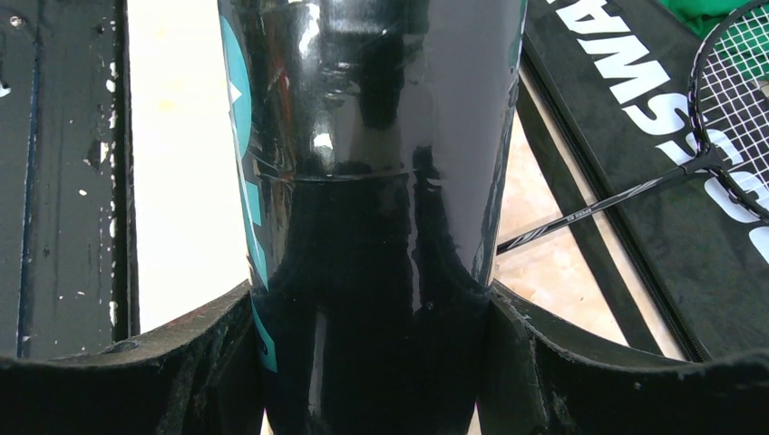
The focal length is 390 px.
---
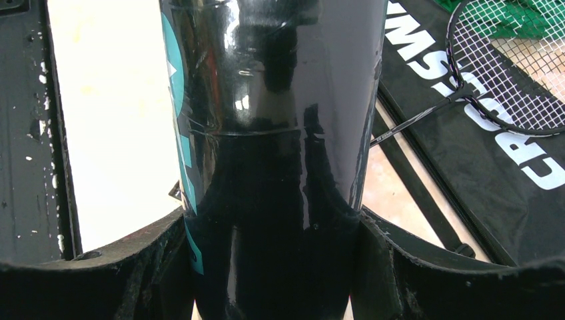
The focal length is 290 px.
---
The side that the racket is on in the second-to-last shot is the right.
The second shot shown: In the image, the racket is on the right.
